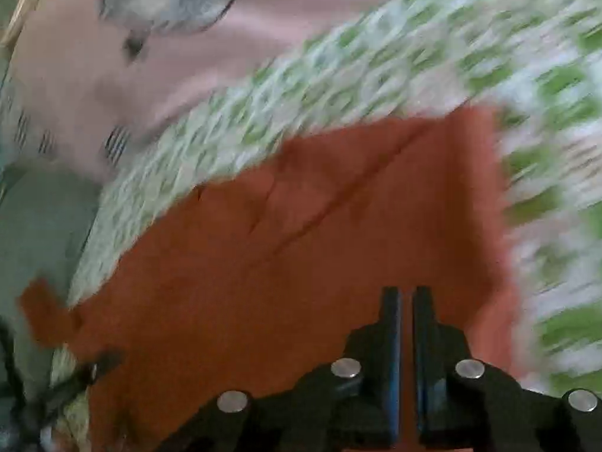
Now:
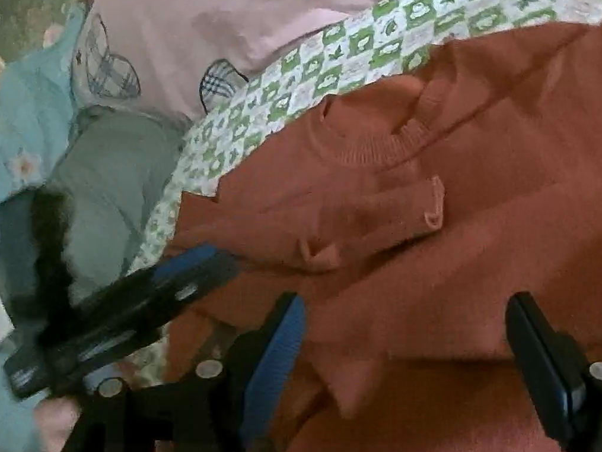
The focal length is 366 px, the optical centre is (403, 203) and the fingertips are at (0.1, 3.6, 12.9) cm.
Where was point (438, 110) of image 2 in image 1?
[283, 215]
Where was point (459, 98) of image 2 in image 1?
[302, 203]
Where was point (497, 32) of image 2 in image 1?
[341, 127]
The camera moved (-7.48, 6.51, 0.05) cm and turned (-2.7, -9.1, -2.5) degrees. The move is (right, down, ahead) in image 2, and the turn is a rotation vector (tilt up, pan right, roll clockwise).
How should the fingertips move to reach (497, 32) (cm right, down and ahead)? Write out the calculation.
Match in image 1: (341, 127)
Lens distortion: too large to triangulate
Depth by eye ~ 25.9 cm
Right of the camera ~ 7.4 cm
Down from the camera ~ -13.4 cm
Offset = (right, down, depth) - fingertips = (7.4, -13.4, 25.9) - (0.1, 3.6, 12.9) = (7.3, -17.0, 13.0) cm
Between the fingers? no
